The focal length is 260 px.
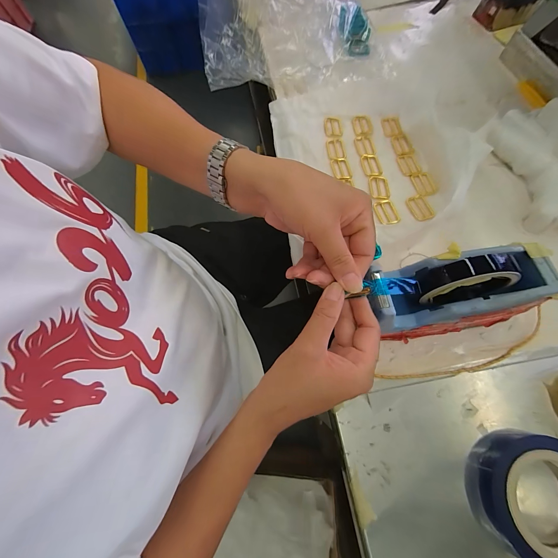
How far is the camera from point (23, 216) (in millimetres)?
167

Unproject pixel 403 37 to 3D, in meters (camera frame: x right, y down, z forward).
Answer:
(0.276, -0.538, 0.587)

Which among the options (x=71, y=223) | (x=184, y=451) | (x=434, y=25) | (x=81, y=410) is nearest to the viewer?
(x=81, y=410)

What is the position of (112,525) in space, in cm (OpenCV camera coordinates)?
(-9.6, 14.2, 15.2)

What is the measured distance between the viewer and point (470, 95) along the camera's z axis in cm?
48.3

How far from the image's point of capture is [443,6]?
0.623 m

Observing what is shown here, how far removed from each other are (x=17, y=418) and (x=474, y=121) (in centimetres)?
70.1

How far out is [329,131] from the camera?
1.588 ft

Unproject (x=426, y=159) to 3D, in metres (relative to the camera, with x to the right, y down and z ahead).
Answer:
(0.245, -0.199, 0.437)

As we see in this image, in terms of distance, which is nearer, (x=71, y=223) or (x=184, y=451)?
(x=71, y=223)

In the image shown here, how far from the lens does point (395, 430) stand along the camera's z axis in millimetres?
295

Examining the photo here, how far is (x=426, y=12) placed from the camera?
0.624 metres

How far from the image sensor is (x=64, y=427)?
156 mm

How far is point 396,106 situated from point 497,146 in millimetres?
180

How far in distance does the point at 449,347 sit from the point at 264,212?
11.04 inches

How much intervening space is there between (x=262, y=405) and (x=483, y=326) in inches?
11.83

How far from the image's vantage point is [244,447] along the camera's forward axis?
23.3 centimetres

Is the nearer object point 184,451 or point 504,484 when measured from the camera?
point 184,451

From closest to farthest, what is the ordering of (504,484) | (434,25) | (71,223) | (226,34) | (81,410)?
(81,410), (71,223), (504,484), (226,34), (434,25)

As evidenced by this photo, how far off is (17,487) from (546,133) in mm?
689

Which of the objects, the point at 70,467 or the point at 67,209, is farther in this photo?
the point at 67,209

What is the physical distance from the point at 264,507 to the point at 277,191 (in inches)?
28.44

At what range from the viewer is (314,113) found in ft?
1.620
